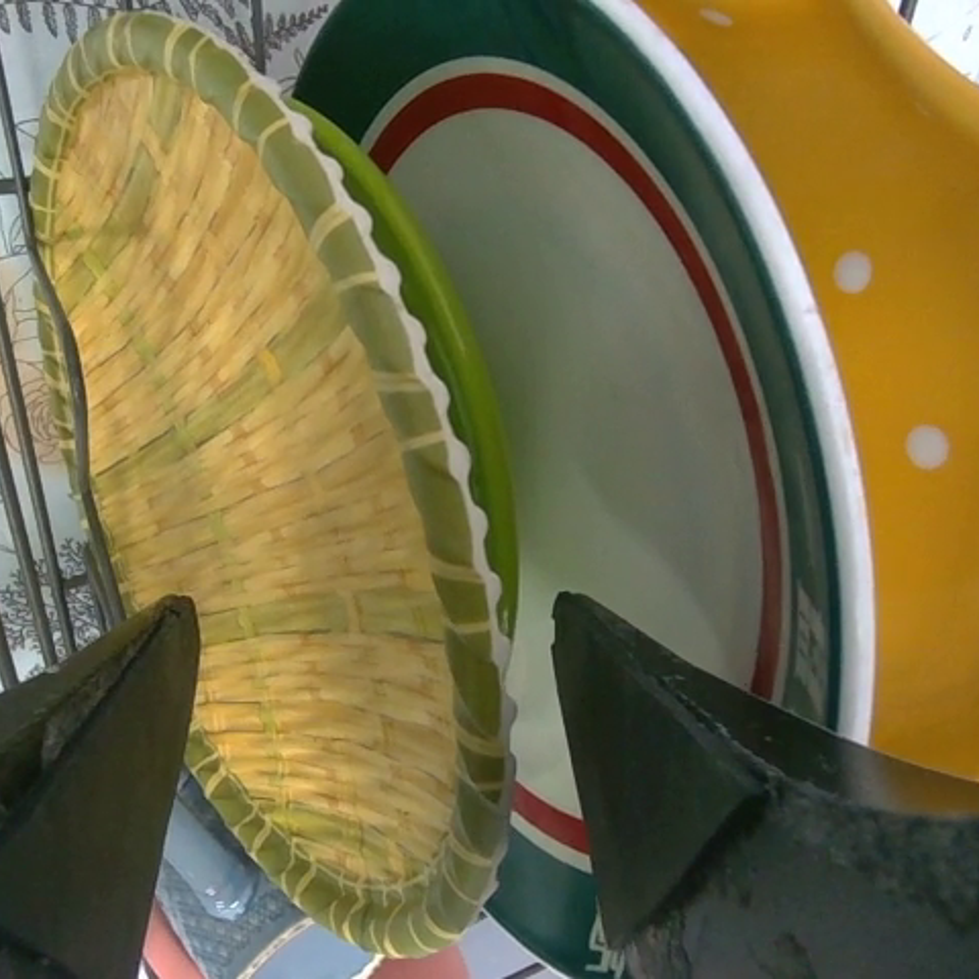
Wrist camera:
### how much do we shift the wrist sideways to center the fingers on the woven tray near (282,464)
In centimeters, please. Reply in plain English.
Centering the tool tip on the woven tray near (282,464) calls for a sideways translation of 1.7 cm to the left.

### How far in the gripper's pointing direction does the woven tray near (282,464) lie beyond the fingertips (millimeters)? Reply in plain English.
The remaining forward travel before the fingers are even with the woven tray near (282,464) is 32 mm.

